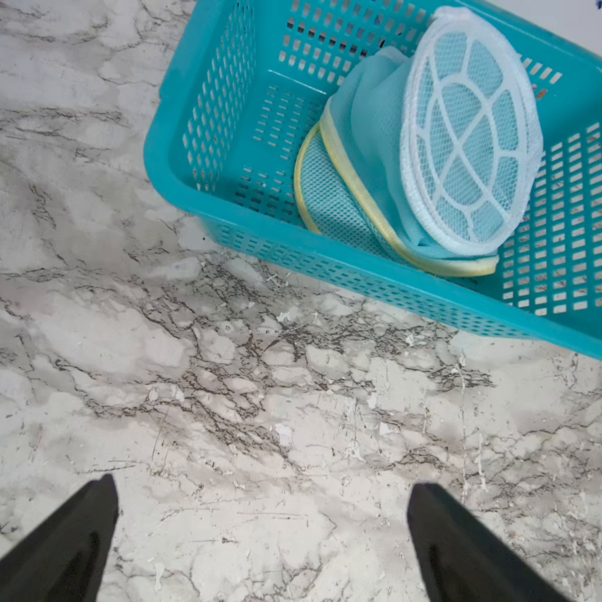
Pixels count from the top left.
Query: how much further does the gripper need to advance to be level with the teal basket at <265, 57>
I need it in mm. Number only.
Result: 339
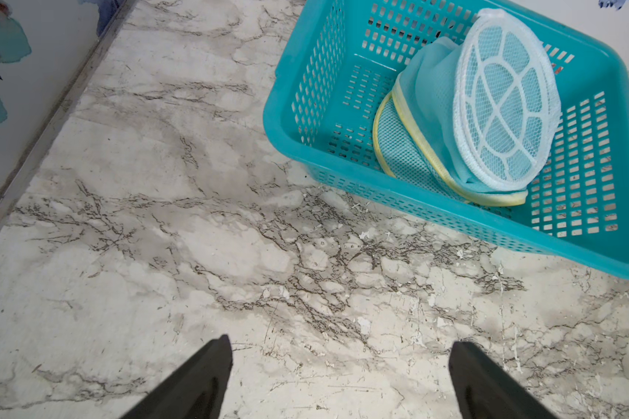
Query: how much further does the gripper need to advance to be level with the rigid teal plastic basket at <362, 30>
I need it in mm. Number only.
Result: 325
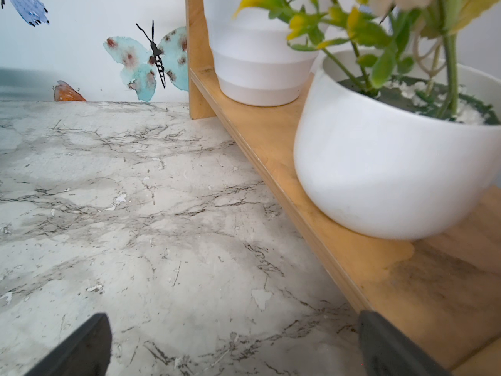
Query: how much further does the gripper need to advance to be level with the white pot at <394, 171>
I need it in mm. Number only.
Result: 46
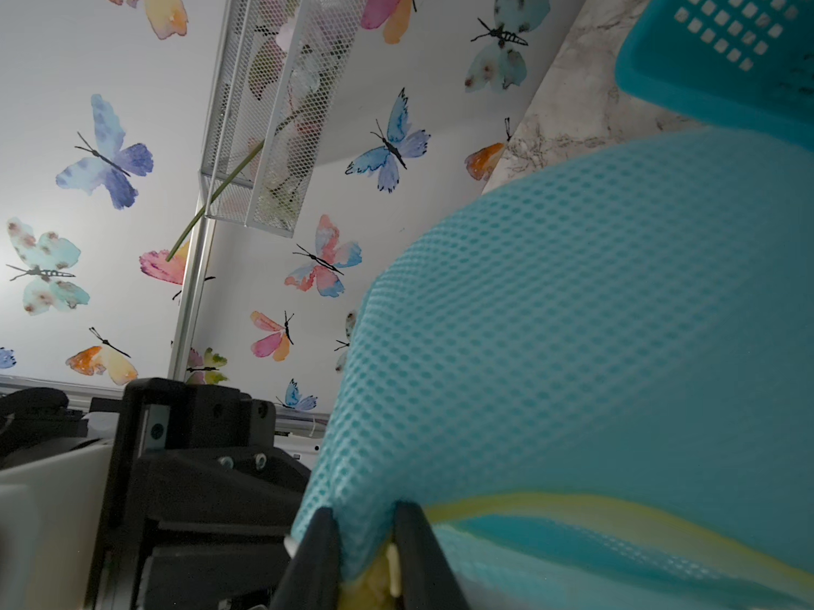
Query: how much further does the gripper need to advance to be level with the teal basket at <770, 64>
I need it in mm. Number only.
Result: 262
